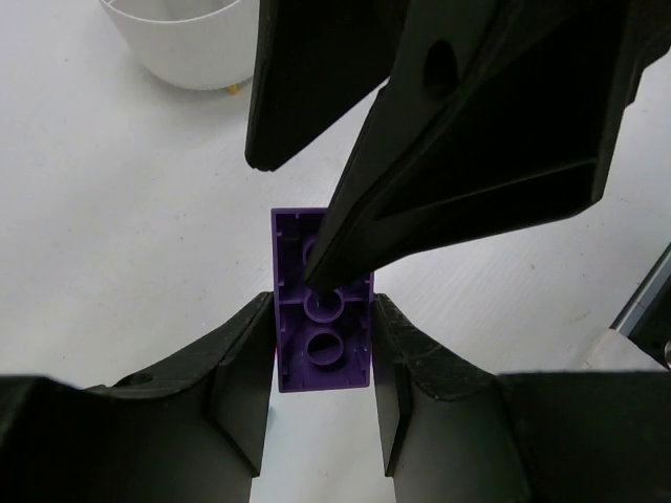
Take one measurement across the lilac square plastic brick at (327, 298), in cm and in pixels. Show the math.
Physical size: about 3.2 cm
Edges: (274, 300), (372, 297)
Apparent size = sqrt((372 - 274)^2 + (300 - 297)^2) = 98 px
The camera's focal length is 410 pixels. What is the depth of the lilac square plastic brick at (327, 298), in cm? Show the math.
Distance = focal length * physical size / apparent size = 410 * 3.2 / 98 = 13.4 cm
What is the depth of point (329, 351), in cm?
13.8
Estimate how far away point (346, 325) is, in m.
0.141
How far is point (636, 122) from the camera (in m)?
0.372
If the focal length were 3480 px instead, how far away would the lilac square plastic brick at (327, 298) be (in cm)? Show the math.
Distance = focal length * physical size / apparent size = 3480 * 3.2 / 98 = 113.6 cm
